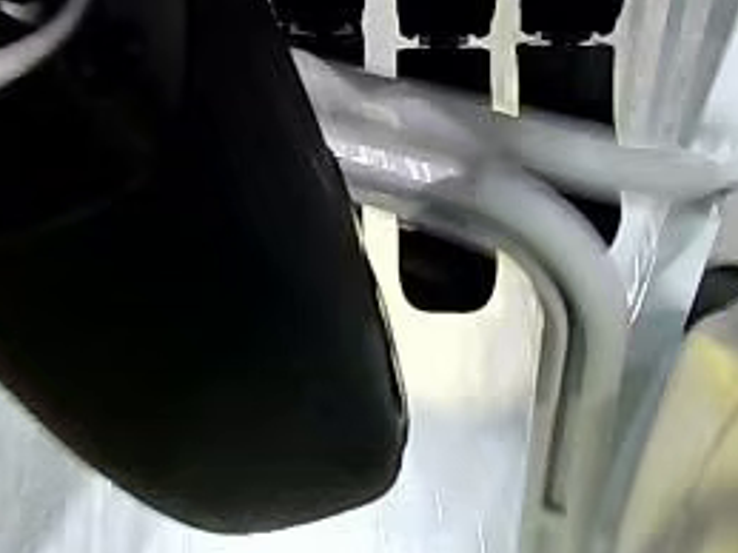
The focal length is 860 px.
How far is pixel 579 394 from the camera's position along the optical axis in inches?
6.12

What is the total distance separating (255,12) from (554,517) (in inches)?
5.87

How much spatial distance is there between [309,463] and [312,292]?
0.078ft

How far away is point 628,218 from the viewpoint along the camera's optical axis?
0.132m

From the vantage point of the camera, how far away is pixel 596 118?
0.129m

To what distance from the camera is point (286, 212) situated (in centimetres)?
7.5

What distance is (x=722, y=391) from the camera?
170mm

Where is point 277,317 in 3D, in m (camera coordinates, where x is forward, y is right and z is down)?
(0.081, -0.008, 0.003)

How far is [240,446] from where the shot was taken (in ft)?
0.296

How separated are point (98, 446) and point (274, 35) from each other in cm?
4.3

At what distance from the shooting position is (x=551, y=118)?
12.4 centimetres

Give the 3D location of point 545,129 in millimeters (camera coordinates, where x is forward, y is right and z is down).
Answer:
(122, 26, -21)

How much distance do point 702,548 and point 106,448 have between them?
4.35 inches

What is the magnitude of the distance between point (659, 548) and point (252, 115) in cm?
12.8

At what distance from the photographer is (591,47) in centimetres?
12.4

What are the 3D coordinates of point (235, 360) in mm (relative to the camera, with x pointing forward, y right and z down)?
(82, -12, 7)

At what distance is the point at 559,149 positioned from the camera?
0.122 meters
